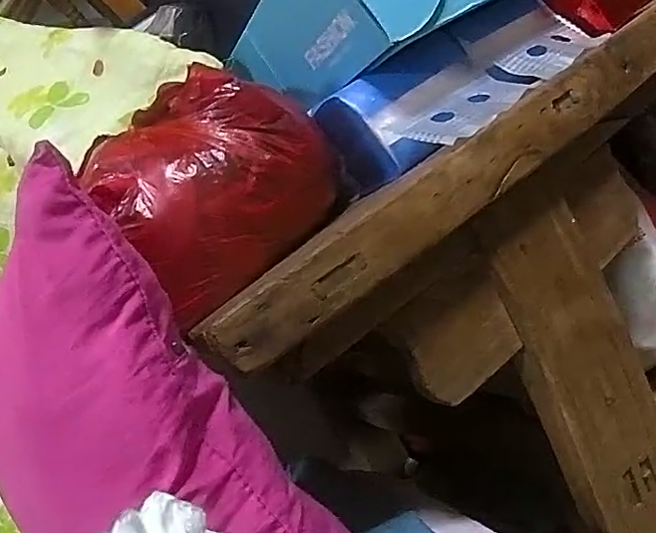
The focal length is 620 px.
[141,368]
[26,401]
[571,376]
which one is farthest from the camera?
[571,376]

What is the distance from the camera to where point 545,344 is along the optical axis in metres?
0.442

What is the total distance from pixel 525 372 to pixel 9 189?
1.911ft

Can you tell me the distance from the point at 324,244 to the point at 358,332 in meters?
0.066

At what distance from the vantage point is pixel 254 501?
0.962 feet

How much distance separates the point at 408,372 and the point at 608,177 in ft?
0.855

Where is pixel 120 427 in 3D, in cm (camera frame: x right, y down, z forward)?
(-9.8, 7.6, 27.2)

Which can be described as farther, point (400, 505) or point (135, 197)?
point (400, 505)

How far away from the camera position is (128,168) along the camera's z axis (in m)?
0.390

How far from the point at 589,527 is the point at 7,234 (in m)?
0.699

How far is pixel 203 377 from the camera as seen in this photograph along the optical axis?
301 millimetres

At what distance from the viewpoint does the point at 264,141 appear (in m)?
0.412

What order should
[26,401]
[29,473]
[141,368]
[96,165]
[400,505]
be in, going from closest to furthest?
[141,368], [26,401], [29,473], [96,165], [400,505]

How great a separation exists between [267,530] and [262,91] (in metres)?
0.289

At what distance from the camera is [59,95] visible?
0.633 meters

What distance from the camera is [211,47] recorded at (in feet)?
2.028

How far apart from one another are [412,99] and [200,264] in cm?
20.8

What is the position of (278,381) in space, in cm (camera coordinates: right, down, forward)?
(-2.9, 6.8, 35.9)

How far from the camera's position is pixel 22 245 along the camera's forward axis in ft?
0.907

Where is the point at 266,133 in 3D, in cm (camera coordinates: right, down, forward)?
(-3.9, -9.2, 41.6)

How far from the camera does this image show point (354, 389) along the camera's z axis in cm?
106.9

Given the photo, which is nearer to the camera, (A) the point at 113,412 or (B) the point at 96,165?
(A) the point at 113,412

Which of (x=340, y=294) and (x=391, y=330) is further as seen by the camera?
(x=391, y=330)
